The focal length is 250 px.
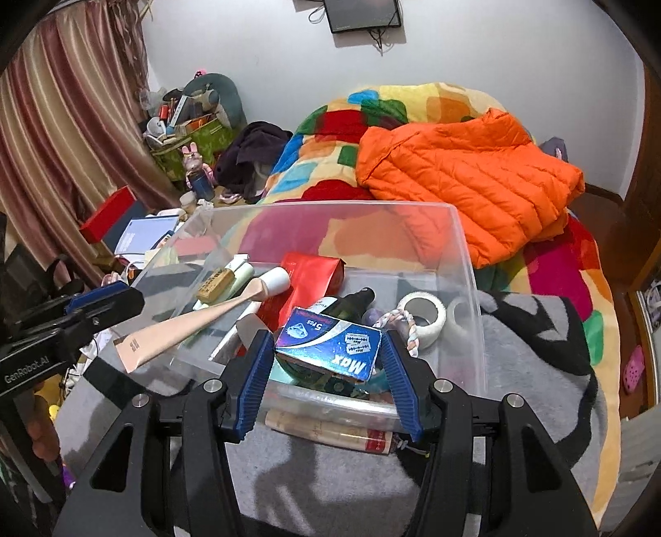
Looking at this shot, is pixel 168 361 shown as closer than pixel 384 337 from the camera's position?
No

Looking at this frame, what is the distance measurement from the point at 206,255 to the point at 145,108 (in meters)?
2.05

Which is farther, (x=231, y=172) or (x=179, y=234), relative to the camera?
(x=231, y=172)

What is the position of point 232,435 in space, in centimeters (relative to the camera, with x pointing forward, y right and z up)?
(6.2, -2.8, -4.9)

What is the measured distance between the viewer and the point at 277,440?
146 mm

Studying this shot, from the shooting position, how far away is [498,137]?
15.20 inches

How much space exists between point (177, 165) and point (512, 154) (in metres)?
1.88

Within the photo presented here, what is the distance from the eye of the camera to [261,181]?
2.889ft

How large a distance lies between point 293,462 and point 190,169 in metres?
1.18

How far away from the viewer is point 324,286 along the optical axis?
206 mm

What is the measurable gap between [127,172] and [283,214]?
1789 millimetres

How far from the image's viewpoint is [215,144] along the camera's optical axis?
140.7 cm

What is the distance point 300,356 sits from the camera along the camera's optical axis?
114 mm

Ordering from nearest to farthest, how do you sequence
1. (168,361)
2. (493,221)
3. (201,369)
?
(201,369) → (168,361) → (493,221)

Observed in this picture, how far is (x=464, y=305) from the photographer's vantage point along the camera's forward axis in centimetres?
12.9

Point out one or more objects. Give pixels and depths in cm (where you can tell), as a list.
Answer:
- orange puffer jacket (467, 174): 35.6 cm
- red box (314, 269): 21.7 cm
- pink tube (169, 333): 12.8 cm
- clear plastic bin (464, 258)
- tape roll (426, 318): 18.0 cm
- tan tube (326, 430): 13.6 cm

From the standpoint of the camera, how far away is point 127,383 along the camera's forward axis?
185 mm

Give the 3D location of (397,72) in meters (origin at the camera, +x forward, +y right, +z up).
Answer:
(1.103, 0.426, 1.178)
